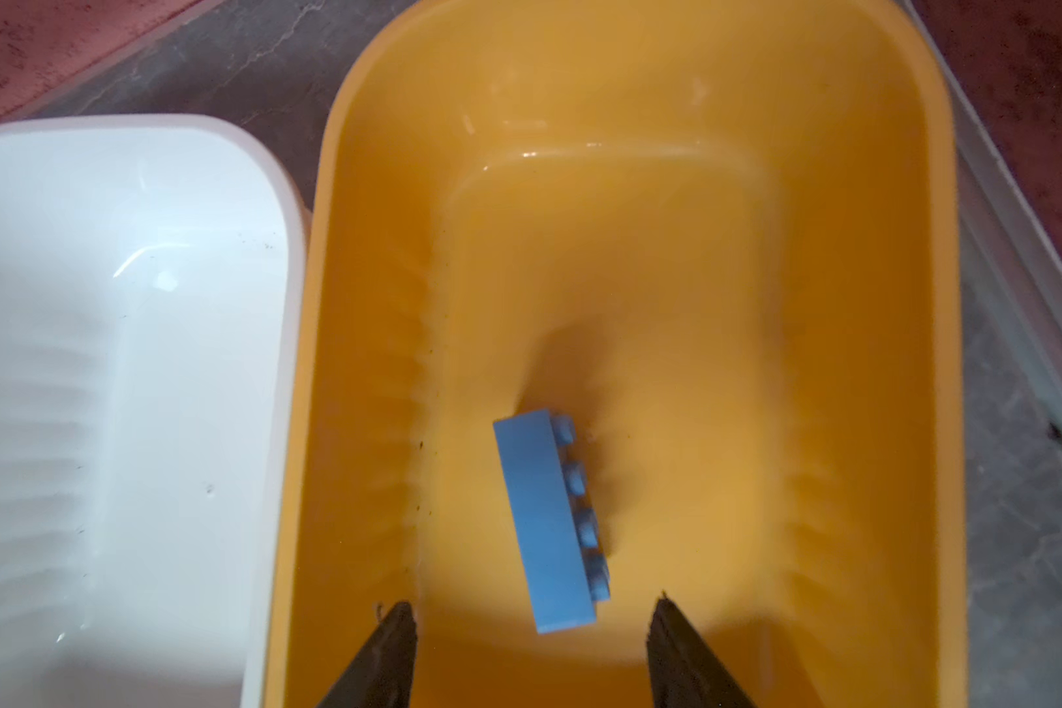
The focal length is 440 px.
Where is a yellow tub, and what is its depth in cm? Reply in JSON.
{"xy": [857, 340], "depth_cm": 12.5}
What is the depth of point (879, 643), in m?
0.111
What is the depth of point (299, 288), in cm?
12.7
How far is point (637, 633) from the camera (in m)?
0.161
